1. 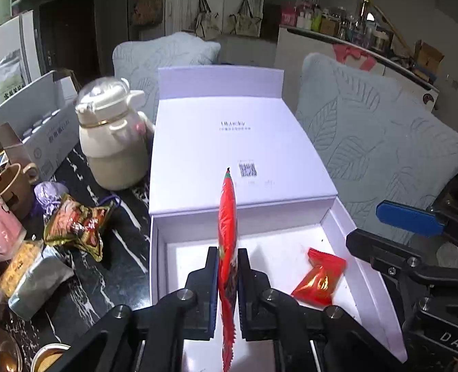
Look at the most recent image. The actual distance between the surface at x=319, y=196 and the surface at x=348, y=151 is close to 25.3 cm.
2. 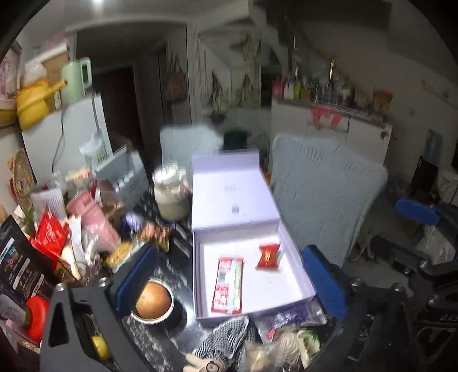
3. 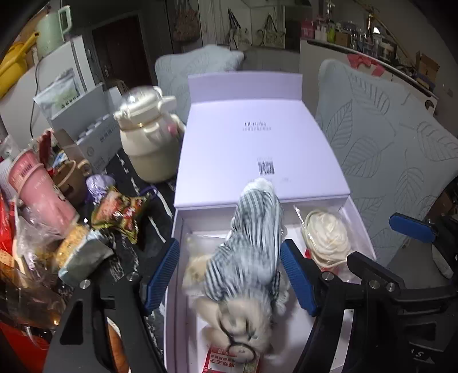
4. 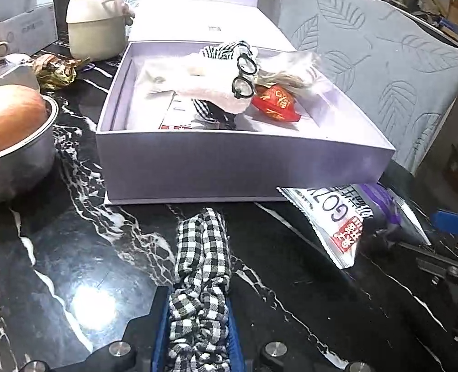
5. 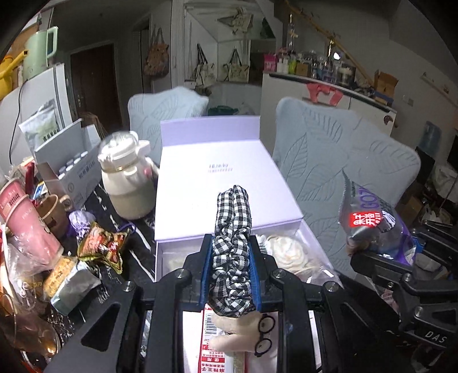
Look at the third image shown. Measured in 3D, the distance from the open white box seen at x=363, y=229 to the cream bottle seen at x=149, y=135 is 31.1 cm.
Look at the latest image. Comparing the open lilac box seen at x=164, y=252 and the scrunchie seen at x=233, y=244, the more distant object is the open lilac box.
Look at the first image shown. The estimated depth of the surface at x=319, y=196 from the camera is 23.6 cm.
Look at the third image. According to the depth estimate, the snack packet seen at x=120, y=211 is 22.5 cm from the camera.
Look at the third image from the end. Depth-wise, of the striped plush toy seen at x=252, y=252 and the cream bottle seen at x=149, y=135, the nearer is the striped plush toy.
